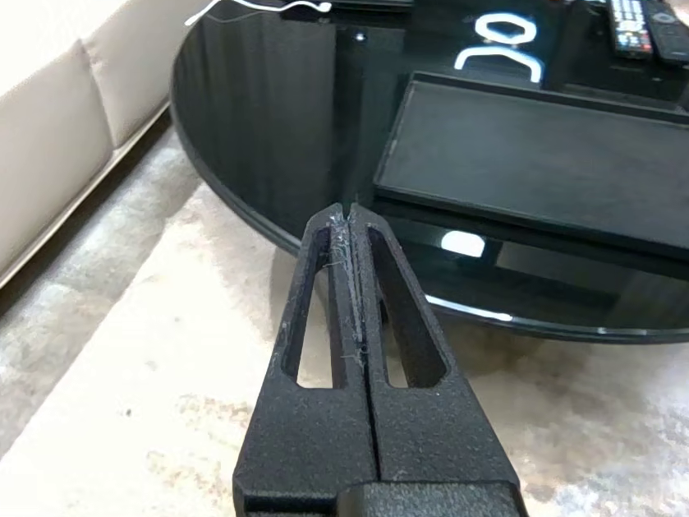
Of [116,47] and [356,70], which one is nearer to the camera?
[356,70]

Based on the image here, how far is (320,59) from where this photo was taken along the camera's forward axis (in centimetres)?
76.7

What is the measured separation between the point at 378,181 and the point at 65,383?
0.66 meters

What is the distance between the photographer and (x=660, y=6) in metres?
0.90

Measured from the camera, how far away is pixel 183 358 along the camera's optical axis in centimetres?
91.6

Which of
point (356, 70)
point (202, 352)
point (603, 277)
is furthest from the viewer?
point (202, 352)

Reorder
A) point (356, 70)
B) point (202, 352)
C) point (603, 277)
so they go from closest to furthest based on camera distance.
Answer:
point (603, 277), point (356, 70), point (202, 352)

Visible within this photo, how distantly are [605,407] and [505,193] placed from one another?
1.743ft

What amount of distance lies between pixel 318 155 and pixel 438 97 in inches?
7.70

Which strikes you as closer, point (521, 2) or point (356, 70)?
point (356, 70)

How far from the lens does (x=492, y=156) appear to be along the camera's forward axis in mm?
610

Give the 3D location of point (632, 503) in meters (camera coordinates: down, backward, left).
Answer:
(0.355, -0.810, -0.416)

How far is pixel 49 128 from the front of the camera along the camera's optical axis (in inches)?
34.92

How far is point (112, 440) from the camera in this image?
80.9cm

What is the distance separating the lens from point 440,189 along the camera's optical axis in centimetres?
56.7

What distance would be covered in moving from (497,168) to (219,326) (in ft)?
1.92

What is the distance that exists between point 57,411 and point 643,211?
2.863 ft

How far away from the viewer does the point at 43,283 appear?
1020 millimetres

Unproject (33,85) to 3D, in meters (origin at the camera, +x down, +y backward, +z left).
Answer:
(-0.280, -0.823, 0.506)

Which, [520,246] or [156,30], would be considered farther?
[156,30]

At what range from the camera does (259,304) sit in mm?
1001

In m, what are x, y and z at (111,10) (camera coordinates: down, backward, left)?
(-0.467, -0.964, 0.440)

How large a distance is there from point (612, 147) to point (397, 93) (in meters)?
0.26
